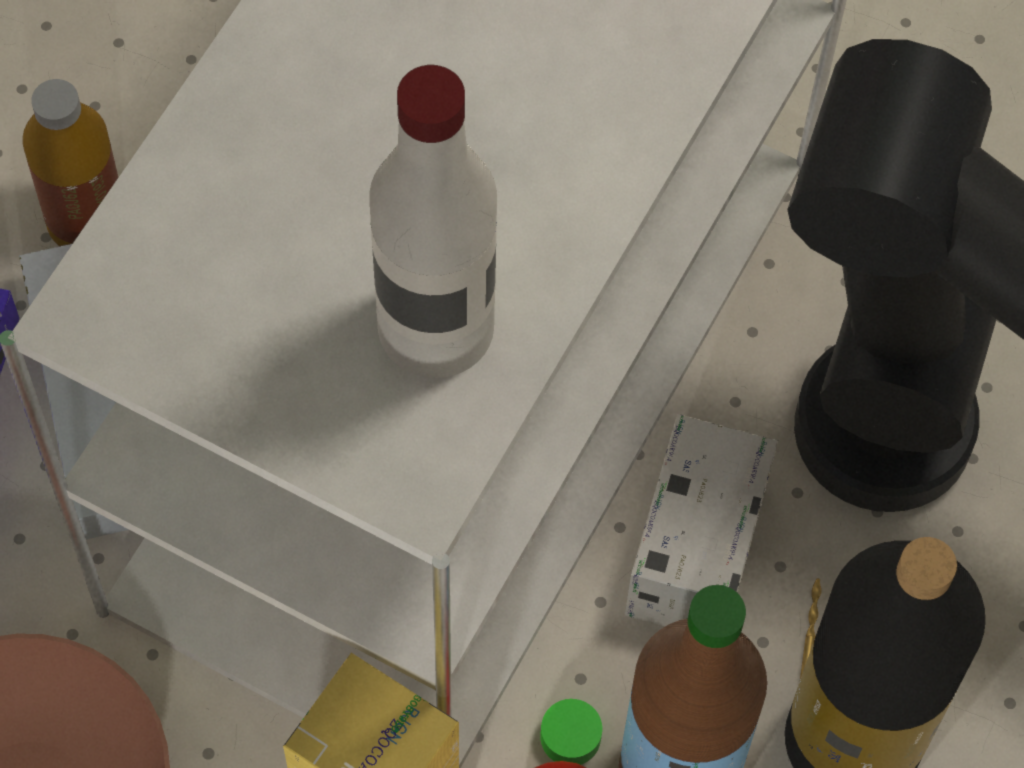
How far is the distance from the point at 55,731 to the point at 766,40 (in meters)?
0.62

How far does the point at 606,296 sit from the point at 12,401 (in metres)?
0.44

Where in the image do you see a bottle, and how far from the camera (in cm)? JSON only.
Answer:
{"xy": [696, 690], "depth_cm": 151.5}

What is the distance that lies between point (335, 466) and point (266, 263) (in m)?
0.12

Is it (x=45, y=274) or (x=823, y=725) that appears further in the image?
(x=45, y=274)

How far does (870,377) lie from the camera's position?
5.445ft

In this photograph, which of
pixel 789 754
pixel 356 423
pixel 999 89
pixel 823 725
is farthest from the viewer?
pixel 999 89

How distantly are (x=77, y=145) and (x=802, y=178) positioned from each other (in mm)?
515

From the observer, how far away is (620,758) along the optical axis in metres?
1.70

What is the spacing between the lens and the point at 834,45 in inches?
69.17

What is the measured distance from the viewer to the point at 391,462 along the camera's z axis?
1372 mm

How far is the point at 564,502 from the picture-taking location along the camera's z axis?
1.79 meters

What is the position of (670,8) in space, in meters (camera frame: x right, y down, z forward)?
(0.086, -0.205, 1.488)

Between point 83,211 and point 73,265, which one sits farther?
point 83,211

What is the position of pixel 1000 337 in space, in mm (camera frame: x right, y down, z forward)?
(333, -32, 1862)

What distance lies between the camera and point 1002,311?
4.975 feet

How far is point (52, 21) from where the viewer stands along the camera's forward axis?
195.5cm

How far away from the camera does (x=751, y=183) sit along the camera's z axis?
1895 mm
